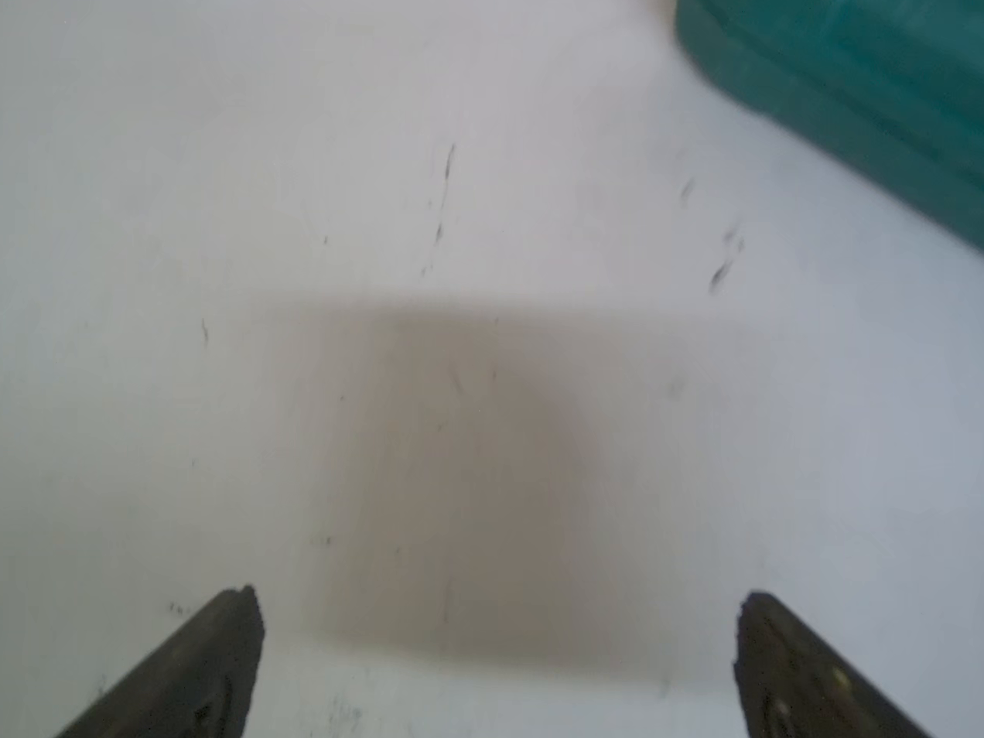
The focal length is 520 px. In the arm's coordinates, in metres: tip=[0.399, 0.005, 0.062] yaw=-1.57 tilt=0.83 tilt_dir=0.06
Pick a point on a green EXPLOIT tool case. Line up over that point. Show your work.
Green EXPLOIT tool case: pixel (980, 22)
Where the gripper would land: (507, 590)
Gap right in the image ~ 0.111 m
Gap up in the image ~ 0.115 m
Image right, in the arm's axes = (cos(yaw), sin(yaw)) = (cos(-1.57), sin(-1.57)) = (0.001, -1.000)
Image up, in the arm's axes = (-sin(yaw), cos(yaw)) = (1.000, 0.001)
Move = gap right * image right + gap up * image up = 0.111 * (0.001, -1.000) + 0.115 * (1.000, 0.001) = (0.115, -0.111) m
Goal = tip + move = (0.399, 0.005) + (0.115, -0.111) = (0.514, -0.106) m
Length of the move = sqrt(0.115**2 + (-0.111)**2) = 0.160 m
Lined up before moving (within 0.02 m)? 0.160 >= 0.02, so no
